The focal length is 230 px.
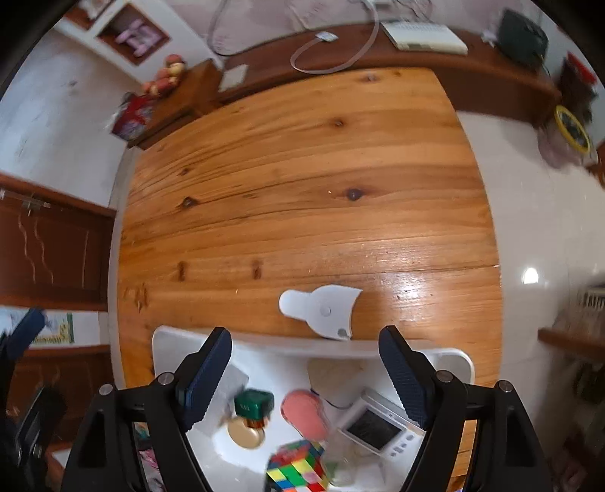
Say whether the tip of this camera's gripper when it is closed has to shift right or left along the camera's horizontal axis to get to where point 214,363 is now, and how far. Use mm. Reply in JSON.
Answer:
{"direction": "left", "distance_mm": 39}

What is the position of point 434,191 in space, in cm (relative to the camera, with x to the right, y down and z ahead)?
(14.2, -8.4, 22.0)

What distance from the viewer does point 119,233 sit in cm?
144.2

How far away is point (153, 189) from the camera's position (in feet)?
1.194

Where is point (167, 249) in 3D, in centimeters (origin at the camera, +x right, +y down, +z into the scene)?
(-22.1, -2.9, 32.7)

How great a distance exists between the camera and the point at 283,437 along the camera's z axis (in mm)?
236

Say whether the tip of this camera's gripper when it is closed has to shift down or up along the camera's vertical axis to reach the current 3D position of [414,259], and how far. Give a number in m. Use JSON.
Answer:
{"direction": "up", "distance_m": 0.045}

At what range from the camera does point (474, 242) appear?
0.662ft

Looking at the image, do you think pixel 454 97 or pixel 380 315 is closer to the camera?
pixel 380 315

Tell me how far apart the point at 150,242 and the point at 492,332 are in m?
0.513

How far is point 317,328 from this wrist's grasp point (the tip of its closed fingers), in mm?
99

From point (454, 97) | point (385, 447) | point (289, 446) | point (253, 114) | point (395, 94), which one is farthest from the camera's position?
point (454, 97)

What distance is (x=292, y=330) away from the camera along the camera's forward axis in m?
0.250

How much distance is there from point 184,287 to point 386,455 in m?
0.338

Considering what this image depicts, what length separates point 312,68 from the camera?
25.10 inches

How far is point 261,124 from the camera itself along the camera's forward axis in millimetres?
301

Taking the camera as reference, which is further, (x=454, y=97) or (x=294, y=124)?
(x=454, y=97)

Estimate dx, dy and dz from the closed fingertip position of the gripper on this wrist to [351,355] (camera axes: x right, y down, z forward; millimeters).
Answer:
(31, 25, 25)

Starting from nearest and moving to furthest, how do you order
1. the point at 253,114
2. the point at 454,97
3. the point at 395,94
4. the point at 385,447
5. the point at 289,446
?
1. the point at 385,447
2. the point at 289,446
3. the point at 395,94
4. the point at 253,114
5. the point at 454,97

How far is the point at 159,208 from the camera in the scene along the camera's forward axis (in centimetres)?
34.8

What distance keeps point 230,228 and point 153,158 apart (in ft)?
1.007

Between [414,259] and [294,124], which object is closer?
[414,259]

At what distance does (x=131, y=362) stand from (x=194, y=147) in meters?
0.430

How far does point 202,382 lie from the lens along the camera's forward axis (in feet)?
0.241

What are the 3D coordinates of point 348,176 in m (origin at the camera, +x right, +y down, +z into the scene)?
(0.049, -0.105, 0.252)

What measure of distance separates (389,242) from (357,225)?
3.9 cm

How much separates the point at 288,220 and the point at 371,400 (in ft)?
0.705
